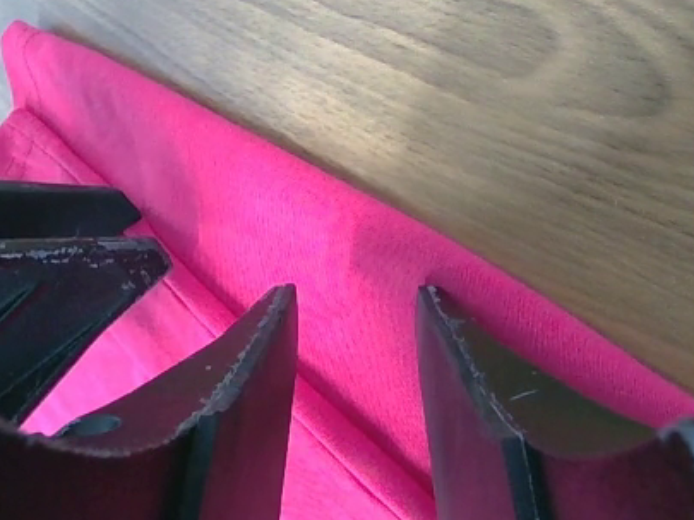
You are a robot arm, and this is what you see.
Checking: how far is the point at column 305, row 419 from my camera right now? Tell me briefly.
Depth: 6.9 in.

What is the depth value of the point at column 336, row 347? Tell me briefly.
About 6.7 in from the camera.

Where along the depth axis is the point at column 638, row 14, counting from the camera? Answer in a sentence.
It's roughly 4.4 in from the lens.

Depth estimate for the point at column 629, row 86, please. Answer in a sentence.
I'd say 4.6 in.

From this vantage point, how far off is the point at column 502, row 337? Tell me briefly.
Maybe 5.4 in.

